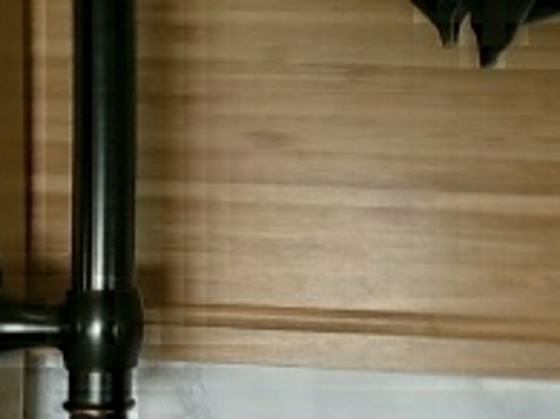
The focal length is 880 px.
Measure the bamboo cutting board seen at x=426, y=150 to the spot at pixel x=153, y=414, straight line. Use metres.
0.17 meters
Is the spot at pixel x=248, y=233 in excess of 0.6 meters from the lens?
No
